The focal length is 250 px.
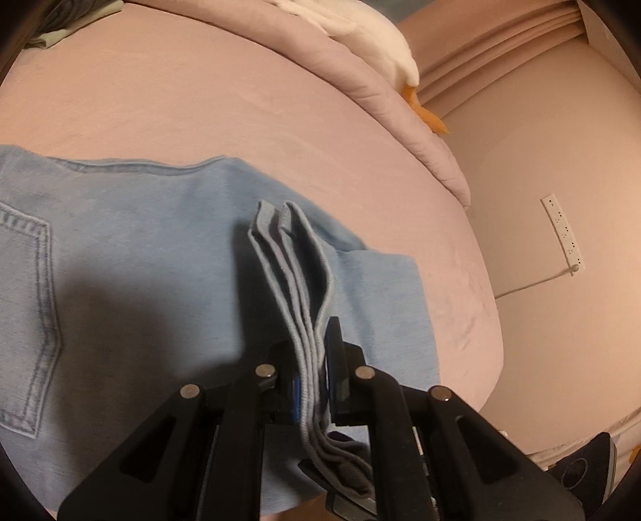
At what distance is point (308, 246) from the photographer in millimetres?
122

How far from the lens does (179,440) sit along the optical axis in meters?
0.04

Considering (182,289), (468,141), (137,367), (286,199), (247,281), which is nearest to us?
(137,367)

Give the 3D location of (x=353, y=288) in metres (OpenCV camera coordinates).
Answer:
(0.023, 0.017, 0.164)

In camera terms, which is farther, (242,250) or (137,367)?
(242,250)

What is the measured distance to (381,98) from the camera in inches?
15.83

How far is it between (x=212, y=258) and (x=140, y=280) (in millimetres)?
38

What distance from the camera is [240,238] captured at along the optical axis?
0.12 meters

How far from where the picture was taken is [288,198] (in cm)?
16.1

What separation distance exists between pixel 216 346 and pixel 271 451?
5.3 cm

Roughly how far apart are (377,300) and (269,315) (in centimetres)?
8.8

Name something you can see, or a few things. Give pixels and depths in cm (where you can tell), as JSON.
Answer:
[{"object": "power strip", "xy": [561, 233]}, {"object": "pink bed sheet", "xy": [200, 100], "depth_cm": 14.5}, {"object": "rolled pink quilt", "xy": [401, 120], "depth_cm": 45.3}]

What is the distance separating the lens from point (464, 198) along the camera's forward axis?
740 mm

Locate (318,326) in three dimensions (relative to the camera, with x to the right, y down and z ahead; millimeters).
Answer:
(-1, 26, 100)

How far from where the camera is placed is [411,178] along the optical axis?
0.42 metres

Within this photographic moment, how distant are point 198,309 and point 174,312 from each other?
0.01 metres

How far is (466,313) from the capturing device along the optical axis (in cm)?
35.9

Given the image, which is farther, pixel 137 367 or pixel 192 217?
pixel 192 217
